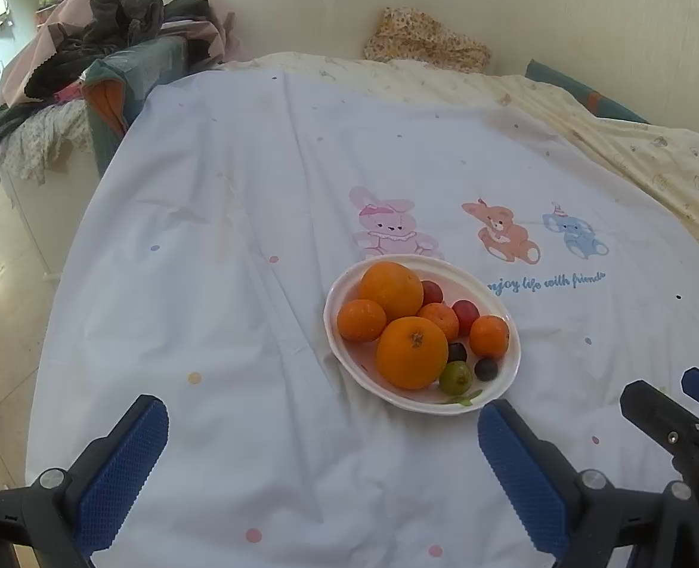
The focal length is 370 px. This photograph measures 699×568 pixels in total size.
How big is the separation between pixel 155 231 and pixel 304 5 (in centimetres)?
145.2

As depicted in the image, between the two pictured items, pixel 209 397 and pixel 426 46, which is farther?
pixel 426 46

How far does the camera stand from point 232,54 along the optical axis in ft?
3.61

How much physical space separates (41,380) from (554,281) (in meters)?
0.60

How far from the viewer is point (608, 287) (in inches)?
17.63

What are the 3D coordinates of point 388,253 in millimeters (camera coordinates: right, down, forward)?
(47, -37, 443)

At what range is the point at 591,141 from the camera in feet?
2.68

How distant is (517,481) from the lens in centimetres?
7.8

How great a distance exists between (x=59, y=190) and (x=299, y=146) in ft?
1.83

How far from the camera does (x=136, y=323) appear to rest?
28.3 centimetres

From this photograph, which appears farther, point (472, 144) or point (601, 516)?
point (472, 144)

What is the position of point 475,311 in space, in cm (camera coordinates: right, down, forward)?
(13.1, 2.8, 36.7)

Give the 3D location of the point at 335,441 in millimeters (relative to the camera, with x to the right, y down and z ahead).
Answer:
(-9, 118, 259)

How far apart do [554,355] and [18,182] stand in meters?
1.02

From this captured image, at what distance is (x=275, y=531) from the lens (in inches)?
7.68

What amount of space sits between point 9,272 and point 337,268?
1.35m

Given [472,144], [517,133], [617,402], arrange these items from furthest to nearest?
[517,133] → [472,144] → [617,402]

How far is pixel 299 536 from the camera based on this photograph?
0.20m

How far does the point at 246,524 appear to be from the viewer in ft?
0.63

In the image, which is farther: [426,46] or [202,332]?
[426,46]

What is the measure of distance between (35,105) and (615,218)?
4.018 feet

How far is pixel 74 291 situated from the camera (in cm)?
29.5

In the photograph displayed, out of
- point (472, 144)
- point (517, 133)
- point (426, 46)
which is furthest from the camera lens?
point (426, 46)
